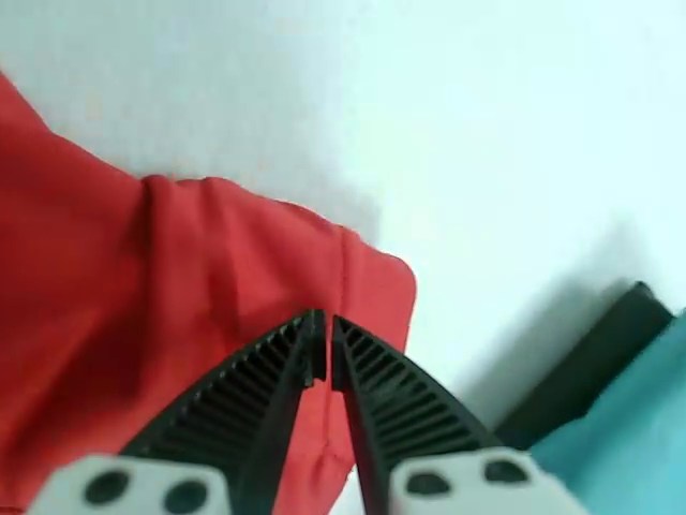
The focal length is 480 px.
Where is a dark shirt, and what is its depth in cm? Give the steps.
Location: (579, 376)
Opposite edges: (514, 446), (656, 298)
Size in the image = sqrt((656 - 514)**2 + (446 - 298)**2) = 205 px
True size ~ 7.4 cm
Depth = focal length * true size / size in the image = 480 * 7.4 / 205 = 17.3 cm
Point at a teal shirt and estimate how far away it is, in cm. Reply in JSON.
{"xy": [632, 429], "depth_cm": 14.5}
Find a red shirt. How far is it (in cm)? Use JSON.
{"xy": [107, 279], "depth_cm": 13.4}
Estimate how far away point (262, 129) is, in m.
0.153
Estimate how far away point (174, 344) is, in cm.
13.5
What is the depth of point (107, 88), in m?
0.142
